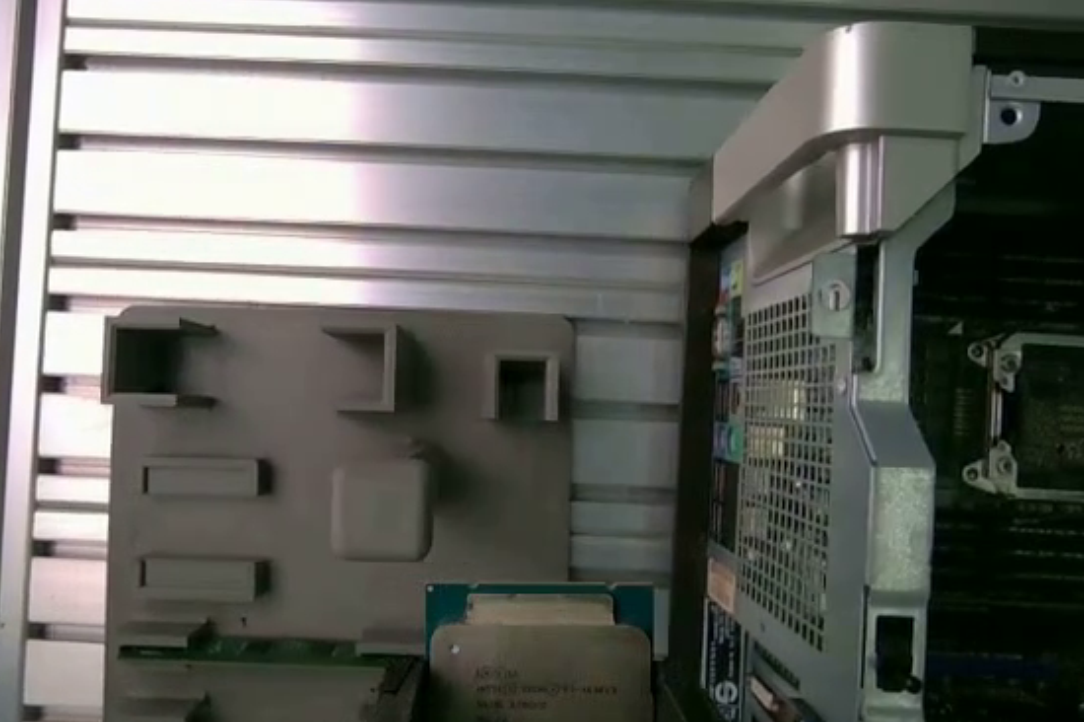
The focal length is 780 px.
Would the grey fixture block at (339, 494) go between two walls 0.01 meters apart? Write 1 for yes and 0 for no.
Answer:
0
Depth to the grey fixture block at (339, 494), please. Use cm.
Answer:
23.0 centimeters
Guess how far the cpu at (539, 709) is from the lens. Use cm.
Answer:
14.9 centimeters
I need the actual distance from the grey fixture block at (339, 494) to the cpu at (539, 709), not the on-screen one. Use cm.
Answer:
10.1 centimeters
